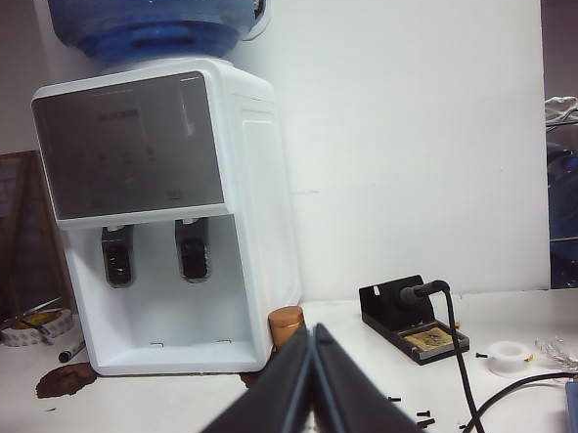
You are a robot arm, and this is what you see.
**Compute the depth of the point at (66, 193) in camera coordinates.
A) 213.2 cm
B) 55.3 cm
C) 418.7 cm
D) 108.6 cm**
B

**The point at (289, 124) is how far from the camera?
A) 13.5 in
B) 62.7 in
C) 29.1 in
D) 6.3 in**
C

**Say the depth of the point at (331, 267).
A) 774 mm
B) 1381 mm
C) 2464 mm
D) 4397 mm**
A

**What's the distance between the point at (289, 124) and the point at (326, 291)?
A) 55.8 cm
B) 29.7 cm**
B

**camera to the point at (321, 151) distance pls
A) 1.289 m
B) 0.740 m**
B

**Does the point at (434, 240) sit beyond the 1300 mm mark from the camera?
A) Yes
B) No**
B

